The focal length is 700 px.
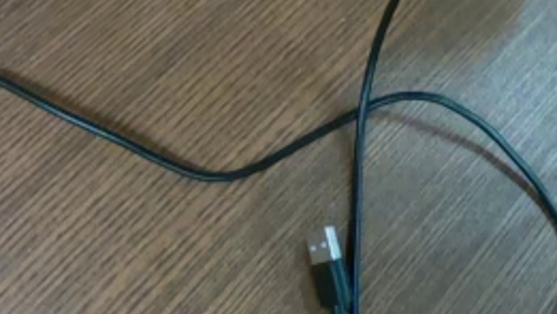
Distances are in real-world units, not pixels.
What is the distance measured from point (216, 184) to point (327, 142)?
45 mm

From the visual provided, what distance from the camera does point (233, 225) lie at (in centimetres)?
26.0

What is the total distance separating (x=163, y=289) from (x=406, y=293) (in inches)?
3.47

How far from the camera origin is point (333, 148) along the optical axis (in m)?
0.27

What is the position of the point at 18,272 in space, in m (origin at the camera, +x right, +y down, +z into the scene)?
(-0.082, 0.038, 0.247)

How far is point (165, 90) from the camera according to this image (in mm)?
270

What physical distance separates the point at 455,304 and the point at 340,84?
0.324 feet

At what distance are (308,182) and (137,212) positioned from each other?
0.06 meters

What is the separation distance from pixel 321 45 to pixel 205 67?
46 mm

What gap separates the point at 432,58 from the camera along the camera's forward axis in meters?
0.29

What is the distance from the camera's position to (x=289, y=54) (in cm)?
28.1

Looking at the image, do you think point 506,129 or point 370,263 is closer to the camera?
point 370,263

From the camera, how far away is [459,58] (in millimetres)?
292

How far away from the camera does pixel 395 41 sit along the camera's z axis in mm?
289

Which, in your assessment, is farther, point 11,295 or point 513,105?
point 513,105

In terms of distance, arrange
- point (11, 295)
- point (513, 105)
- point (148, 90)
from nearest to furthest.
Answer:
point (11, 295), point (148, 90), point (513, 105)

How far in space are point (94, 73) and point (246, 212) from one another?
2.82 inches

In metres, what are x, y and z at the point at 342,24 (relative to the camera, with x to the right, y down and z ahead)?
(0.027, -0.054, 0.288)

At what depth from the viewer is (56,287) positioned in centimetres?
24.7

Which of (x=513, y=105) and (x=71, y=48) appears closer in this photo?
(x=71, y=48)

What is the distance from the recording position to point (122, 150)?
0.26m

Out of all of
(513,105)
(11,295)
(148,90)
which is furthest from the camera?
(513,105)

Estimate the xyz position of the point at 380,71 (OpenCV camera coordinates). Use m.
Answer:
(0.042, -0.035, 0.285)
